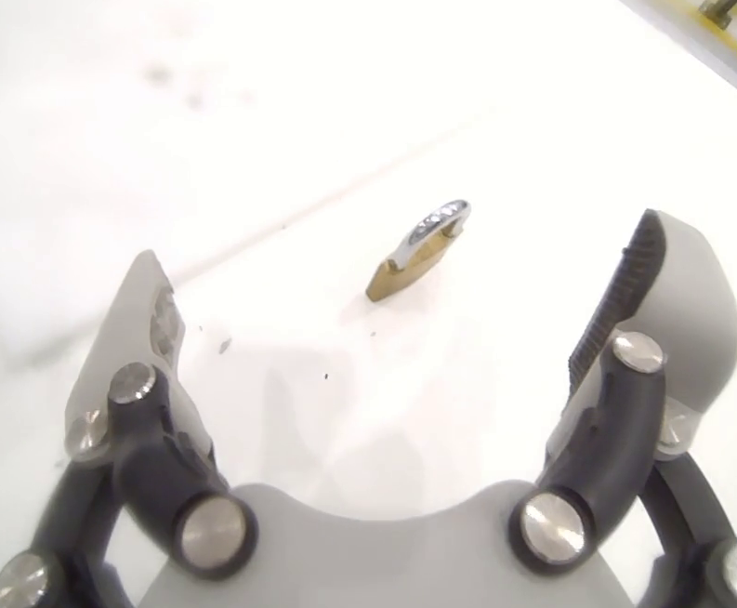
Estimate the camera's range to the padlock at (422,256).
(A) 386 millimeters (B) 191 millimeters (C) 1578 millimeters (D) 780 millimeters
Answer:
(B) 191 millimeters
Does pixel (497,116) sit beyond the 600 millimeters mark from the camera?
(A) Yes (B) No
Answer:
(B) No
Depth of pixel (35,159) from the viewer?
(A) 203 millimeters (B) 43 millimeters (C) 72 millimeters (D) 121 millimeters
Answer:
(A) 203 millimeters
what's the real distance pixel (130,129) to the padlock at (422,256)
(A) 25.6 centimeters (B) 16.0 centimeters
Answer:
(B) 16.0 centimeters
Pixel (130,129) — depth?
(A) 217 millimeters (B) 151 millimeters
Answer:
(A) 217 millimeters
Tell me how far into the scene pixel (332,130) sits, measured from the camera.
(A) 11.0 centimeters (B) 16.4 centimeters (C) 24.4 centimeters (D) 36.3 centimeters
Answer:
(C) 24.4 centimeters
